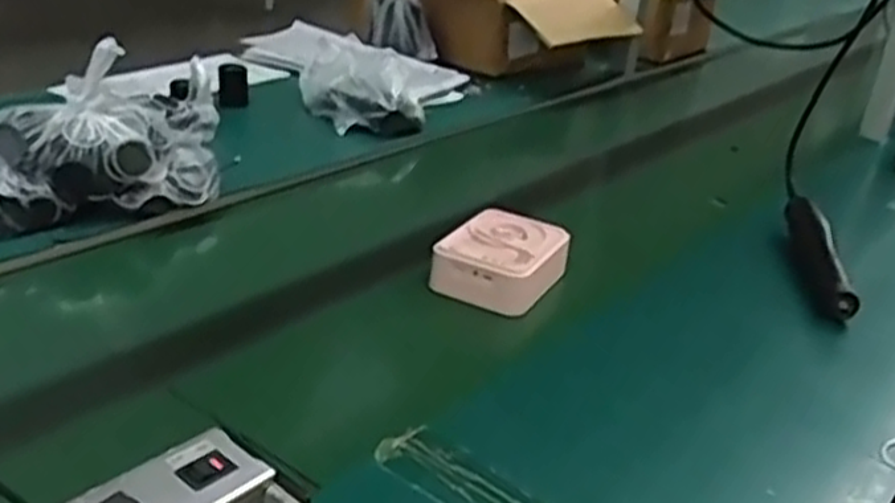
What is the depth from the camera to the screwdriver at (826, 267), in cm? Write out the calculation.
Edges: (793, 196), (844, 322)
Actual size across the line of sight ≈ 14.0 cm
Size in pixels = √((844 - 793)² + (322 - 196)²) = 136 px
Focal length ≈ 930 px
Distance = focal length · actual size / size in pixels = 930 · 14.0 / 136 = 95.7 cm
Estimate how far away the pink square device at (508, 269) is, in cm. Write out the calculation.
Edges: (437, 241), (560, 279)
Actual size across the line of sight ≈ 12.3 cm
Size in pixels = √((560 - 437)² + (279 - 241)²) = 129 px
Distance = focal length · actual size / size in pixels = 930 · 12.3 / 129 = 88.7 cm
